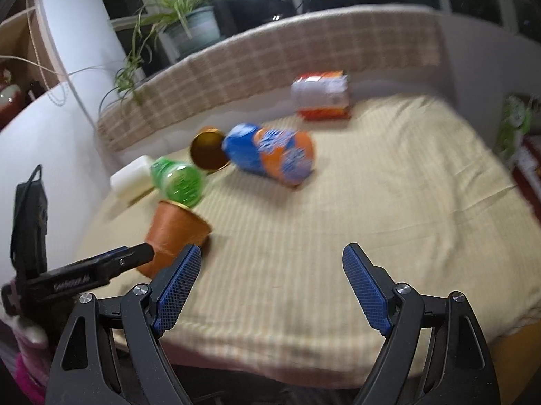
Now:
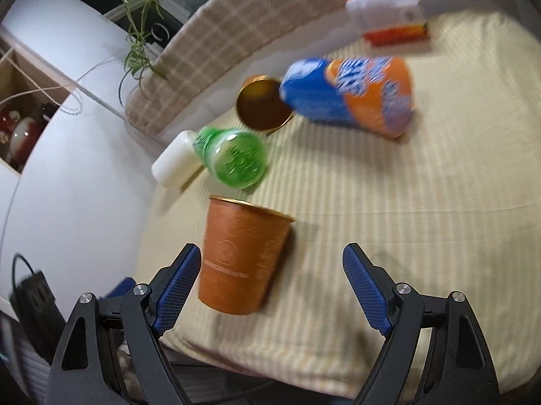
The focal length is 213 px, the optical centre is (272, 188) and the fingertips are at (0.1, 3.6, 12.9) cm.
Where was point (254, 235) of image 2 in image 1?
[185, 227]
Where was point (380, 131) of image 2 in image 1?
[282, 180]
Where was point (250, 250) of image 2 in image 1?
[179, 238]
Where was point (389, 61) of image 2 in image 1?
[293, 134]
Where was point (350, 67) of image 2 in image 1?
[270, 135]
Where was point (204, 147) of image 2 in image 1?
[159, 171]
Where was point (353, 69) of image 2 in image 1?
[271, 136]
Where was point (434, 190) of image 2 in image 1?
[311, 220]
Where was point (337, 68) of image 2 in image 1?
[262, 134]
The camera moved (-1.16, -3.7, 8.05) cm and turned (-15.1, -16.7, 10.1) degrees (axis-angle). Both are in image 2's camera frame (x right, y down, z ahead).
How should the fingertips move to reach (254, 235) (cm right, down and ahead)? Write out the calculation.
In image 1: (185, 227)
Lens distortion: too large to triangulate
Depth ≈ 14.1 cm
Right of the camera = (x − centre x) × depth ÷ focal length = (254 − 272) × 14.1 ÷ 213 = -1.2 cm
Down from the camera = (y − centre y) × depth ÷ focal length = (235 − 188) × 14.1 ÷ 213 = 3.1 cm
From the fingertips = (right, down, depth) − fingertips = (-1.2, 3.1, 14.1) − (0.1, 3.6, 12.9) = (-1.3, -0.5, 1.2) cm
Between the fingers? maybe
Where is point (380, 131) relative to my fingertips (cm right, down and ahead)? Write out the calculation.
In image 1: (282, 180)
Lens distortion: too large to triangulate
Depth ≈ 14.8 cm
Right of the camera ≈ 8.5 cm
Down from the camera ≈ -4.5 cm
From the fingertips = (right, down, depth) − fingertips = (8.5, -4.5, 14.8) − (0.1, 3.6, 12.9) = (8.4, -8.1, 1.9) cm
Between the fingers? no
